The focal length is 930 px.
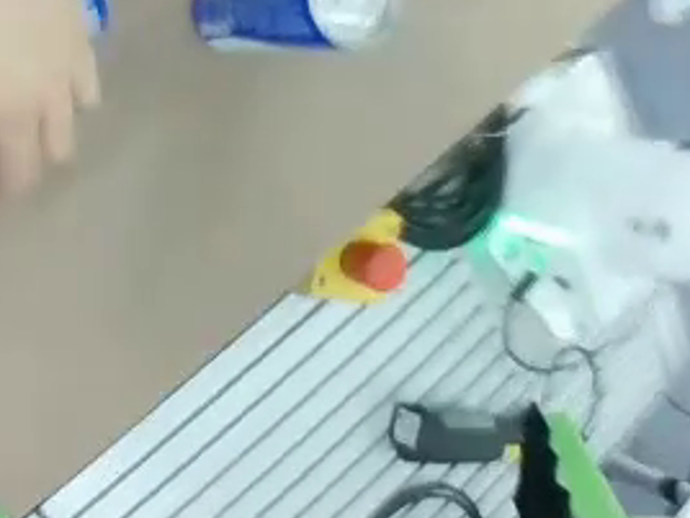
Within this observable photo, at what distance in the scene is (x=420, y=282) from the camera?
83.5 cm

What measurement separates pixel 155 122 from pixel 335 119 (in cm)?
12.5

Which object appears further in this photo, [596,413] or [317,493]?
[596,413]

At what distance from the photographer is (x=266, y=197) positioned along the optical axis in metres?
0.580

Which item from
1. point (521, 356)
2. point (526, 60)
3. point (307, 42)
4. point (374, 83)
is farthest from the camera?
point (521, 356)

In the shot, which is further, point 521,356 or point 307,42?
point 521,356

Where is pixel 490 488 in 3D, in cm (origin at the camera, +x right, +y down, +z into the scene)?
(15.3, 23.3, 93.3)

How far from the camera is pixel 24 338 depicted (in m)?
0.509

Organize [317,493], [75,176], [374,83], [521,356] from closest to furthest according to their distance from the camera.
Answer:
[75,176] < [374,83] < [317,493] < [521,356]

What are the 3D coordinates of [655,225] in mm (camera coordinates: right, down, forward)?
(250, -26, 724)

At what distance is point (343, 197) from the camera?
61.1 cm

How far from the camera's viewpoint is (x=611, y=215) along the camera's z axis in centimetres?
75.9

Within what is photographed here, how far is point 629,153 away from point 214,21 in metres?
0.411

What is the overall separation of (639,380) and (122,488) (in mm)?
614

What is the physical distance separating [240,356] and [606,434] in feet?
1.574

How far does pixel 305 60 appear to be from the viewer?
576mm

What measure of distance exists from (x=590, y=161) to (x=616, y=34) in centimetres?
147.4

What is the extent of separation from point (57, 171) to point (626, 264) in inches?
19.26

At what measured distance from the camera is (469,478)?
0.914 meters

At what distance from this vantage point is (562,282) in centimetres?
86.1

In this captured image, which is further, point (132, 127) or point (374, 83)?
point (374, 83)

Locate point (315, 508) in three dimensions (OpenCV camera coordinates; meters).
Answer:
(-0.023, 0.223, 0.817)

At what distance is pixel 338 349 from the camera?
0.800m
